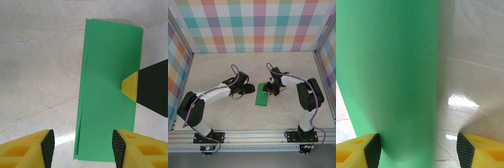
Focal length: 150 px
need to line the fingers up with the paper @ 384,69, which way, left or right? Left.
how far away is the paper @ 384,69 from the camera in this shot
(Unit: metres) Around 0.076 m.
